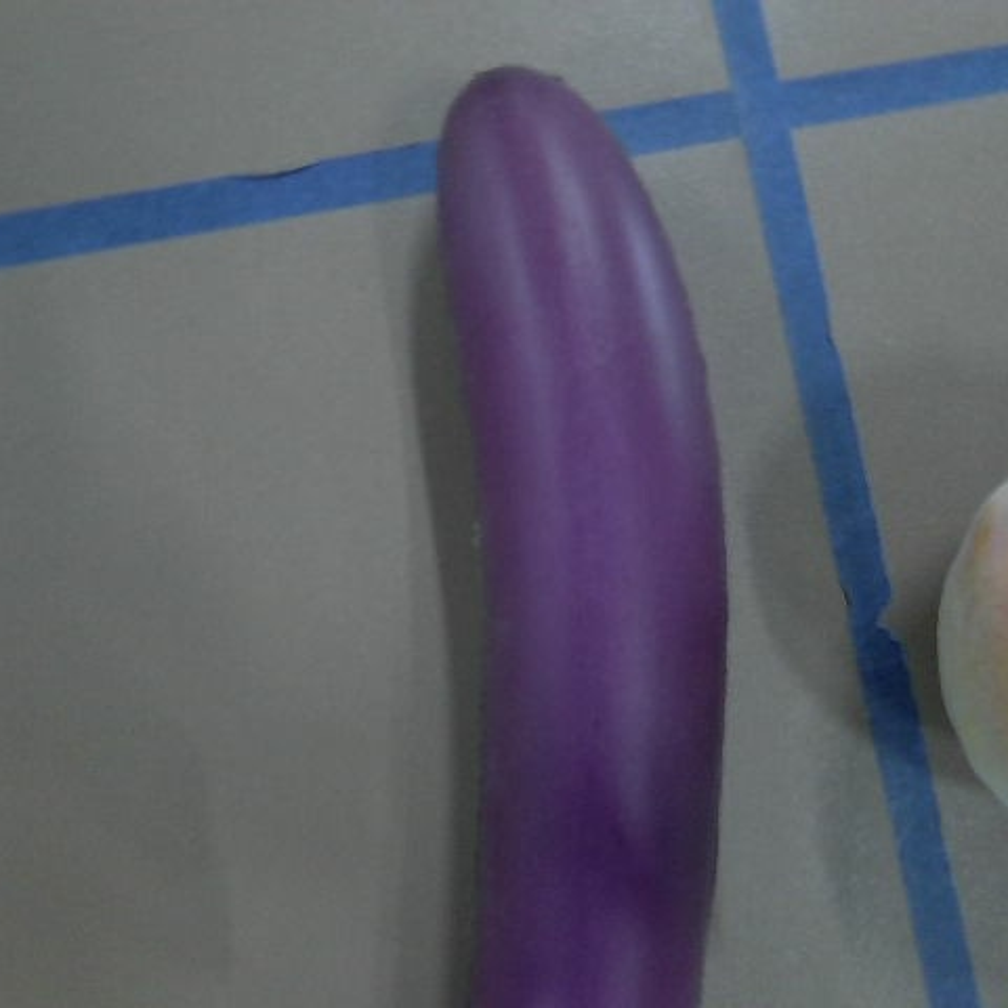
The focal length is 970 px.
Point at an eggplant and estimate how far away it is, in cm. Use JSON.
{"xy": [582, 362], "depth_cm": 15.6}
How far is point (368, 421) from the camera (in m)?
0.184
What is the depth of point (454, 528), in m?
0.184
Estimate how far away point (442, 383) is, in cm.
18.6
